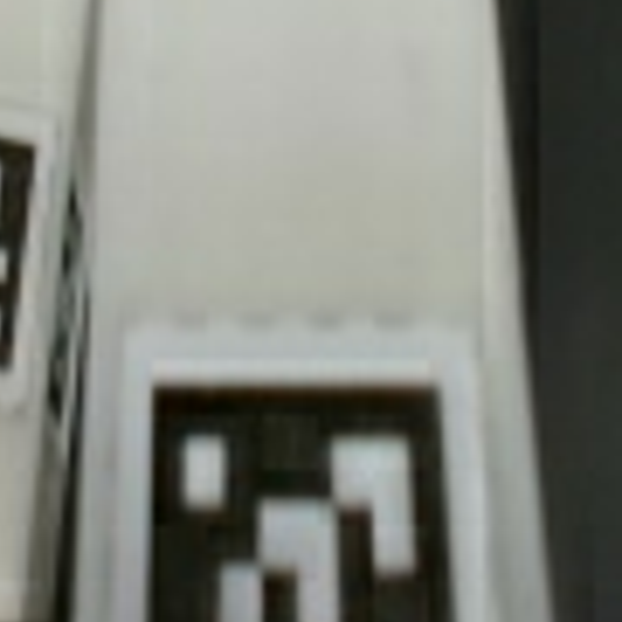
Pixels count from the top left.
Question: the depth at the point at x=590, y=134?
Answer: about 20.0 cm

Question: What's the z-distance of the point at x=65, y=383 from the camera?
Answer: about 16.7 cm

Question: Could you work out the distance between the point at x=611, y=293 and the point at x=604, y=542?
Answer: about 2.4 cm

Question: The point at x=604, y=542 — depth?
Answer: about 18.9 cm

